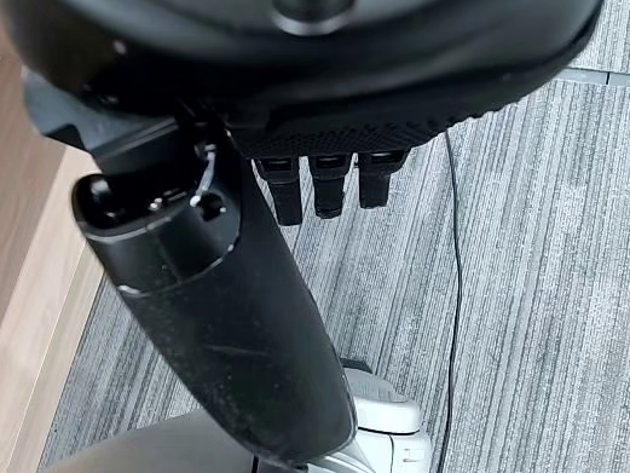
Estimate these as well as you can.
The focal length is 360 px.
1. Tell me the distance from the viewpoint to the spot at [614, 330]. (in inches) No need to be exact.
19 inches
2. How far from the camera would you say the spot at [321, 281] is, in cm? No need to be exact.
54 centimeters
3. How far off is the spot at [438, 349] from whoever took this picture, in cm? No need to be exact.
50 centimeters
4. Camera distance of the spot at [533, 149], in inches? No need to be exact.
21 inches
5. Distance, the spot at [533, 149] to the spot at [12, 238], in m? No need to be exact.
0.81 meters
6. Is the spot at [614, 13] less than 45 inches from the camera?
Yes
